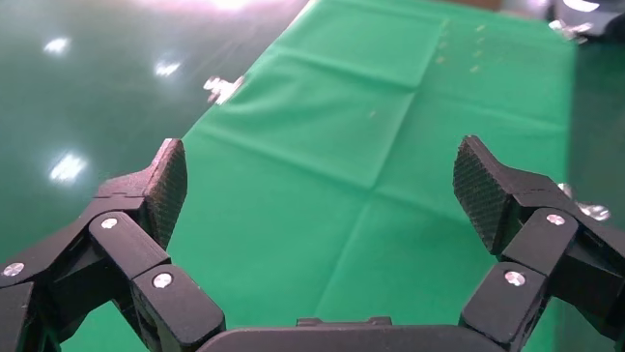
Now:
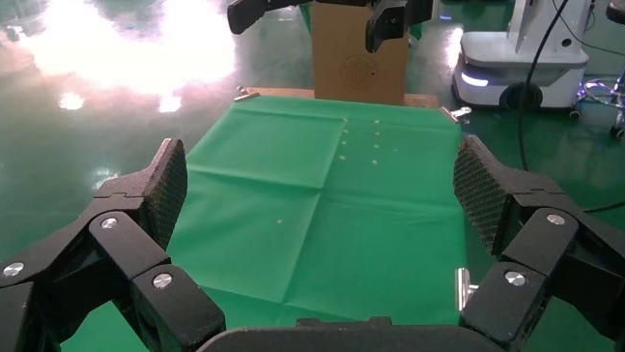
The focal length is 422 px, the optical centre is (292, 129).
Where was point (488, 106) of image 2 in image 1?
[586, 36]
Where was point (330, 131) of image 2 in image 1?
[428, 31]
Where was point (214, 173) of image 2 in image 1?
[305, 59]
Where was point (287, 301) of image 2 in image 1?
[377, 187]
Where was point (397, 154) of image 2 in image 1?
[500, 63]
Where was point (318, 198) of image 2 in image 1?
[412, 97]
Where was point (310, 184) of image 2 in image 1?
[405, 82]
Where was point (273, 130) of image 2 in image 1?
[367, 23]
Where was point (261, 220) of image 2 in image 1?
[352, 109]
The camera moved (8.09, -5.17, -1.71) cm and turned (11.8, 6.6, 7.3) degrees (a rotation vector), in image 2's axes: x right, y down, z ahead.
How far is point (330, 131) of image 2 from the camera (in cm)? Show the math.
Match in image 1: (428, 31)
Lens distortion: small
Corrected for the turn = (428, 31) rotated by (-11.8, -6.6, -7.3) degrees = (366, 108)
Shift in x = 366 − 330 = 36 px
Pixels from centre = 366 − 292 = 74 px
Depth = (focal length × move right − pixels from centre × move ahead) / shift = (422 × 8.09 − 74 × (-1.71)) / 36 = (3413.98 − (-126.54)) / 36 = 3540.52 / 36 = 98.3 cm
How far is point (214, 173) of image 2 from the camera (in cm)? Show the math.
Match in image 1: (305, 59)
Lens distortion: small
Corrected for the turn = (305, 59) rotated by (-11.8, -6.6, -7.3) degrees = (253, 148)
Shift in x = 253 − 214 = 39 px
Pixels from centre = 253 − 292 = -39 px
Depth = (focal length × move right − pixels from centre × move ahead) / shift = (422 × 8.09 − (-39) × (-1.71)) / 39 = (3413.98 − 66.69) / 39 = 3347.29 / 39 = 85.8 cm
